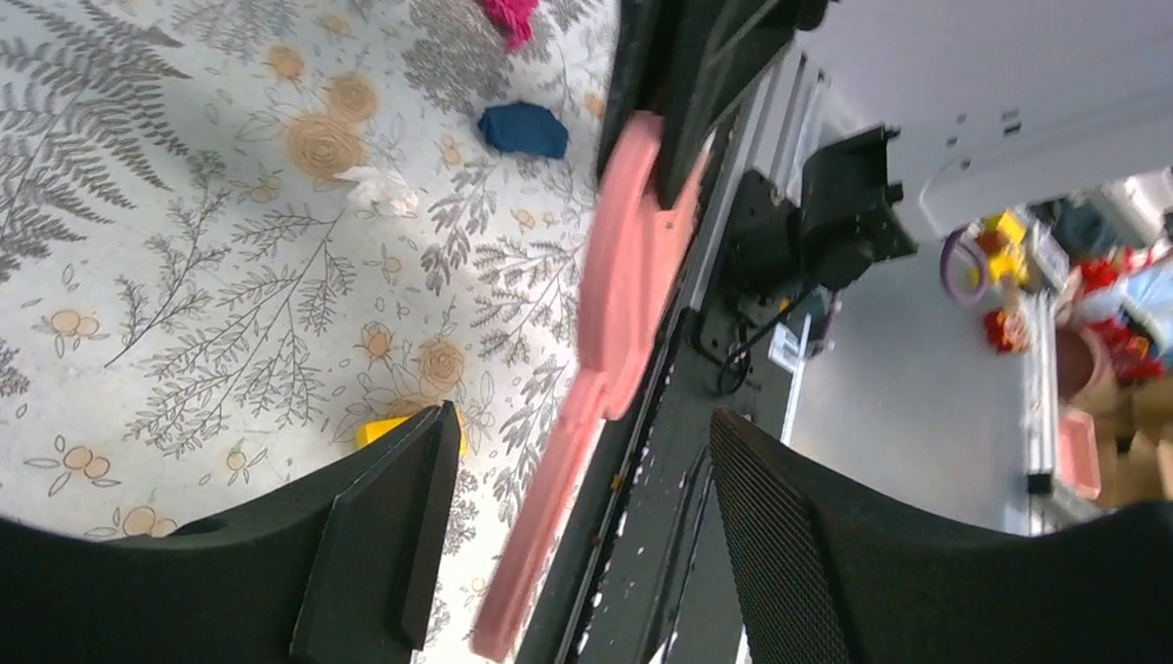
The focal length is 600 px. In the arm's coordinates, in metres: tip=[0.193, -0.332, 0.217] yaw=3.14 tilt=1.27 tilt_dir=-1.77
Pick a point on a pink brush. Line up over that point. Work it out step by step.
Pink brush: at (641, 234)
Going straight down, the gripper lands at: (565, 418)
Error right in the picture ≈ 0.012 m
Error up in the picture ≈ 0.049 m
Picture right, in the arm's axes = (cos(yaw), sin(yaw)) = (cos(3.14), sin(3.14)) = (-1.000, 0.002)
Picture up, in the arm's axes = (-sin(yaw), cos(yaw)) = (-0.002, -1.000)
Move = error right × picture right + error up × picture up = 0.012 × (-1.000, 0.002) + 0.049 × (-0.002, -1.000) = (-0.012, -0.049) m
Goal = tip + move = (0.193, -0.332) + (-0.012, -0.049) = (0.181, -0.381) m
Distance to move = √((-0.012)² + (-0.049)²) = 0.050 m
Lined up already (within 0.02 m)? 0.050 ≥ 0.02, so no
